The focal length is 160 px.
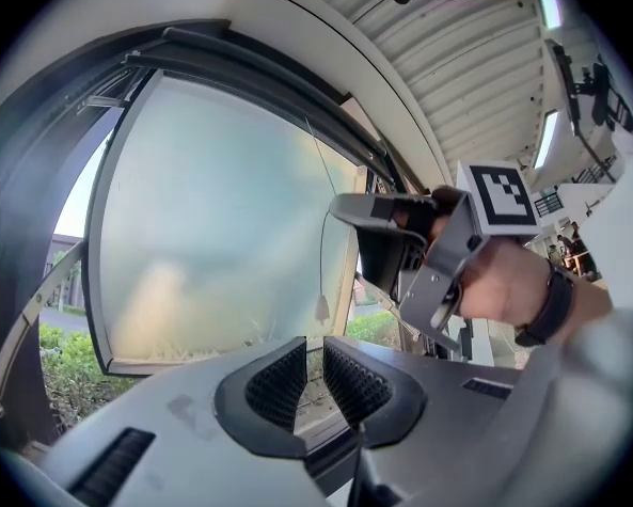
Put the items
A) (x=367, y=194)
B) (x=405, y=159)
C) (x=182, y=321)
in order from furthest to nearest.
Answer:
1. (x=405, y=159)
2. (x=182, y=321)
3. (x=367, y=194)

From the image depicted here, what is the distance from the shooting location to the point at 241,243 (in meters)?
0.40

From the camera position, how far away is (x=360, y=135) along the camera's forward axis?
19.86 inches

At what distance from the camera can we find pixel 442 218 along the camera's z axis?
109mm

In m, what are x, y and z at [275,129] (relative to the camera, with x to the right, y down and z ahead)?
(-0.122, -0.382, 0.420)

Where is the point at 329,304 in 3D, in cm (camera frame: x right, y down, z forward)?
(5.0, 19.8, 60.4)

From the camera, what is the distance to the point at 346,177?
62.1 cm

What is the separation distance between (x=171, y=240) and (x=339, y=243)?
53.2cm

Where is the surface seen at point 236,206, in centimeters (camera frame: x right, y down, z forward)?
(-20.3, -12.1, 37.8)

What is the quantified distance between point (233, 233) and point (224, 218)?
43mm

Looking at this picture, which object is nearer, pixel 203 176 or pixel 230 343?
pixel 203 176

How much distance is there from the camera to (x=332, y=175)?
577mm

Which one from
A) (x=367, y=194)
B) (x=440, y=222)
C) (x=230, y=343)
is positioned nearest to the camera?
(x=440, y=222)

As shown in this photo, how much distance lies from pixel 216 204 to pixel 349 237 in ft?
1.58

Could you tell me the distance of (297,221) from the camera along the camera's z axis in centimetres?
50.1

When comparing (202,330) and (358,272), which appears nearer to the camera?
(202,330)

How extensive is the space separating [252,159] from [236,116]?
0.14 metres

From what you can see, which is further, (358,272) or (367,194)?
(358,272)

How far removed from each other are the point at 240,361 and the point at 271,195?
44.1 cm

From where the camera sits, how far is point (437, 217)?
11.2 cm

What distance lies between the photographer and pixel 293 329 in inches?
19.86

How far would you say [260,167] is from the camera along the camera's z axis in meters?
0.41

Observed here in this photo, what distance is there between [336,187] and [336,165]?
8.8 cm
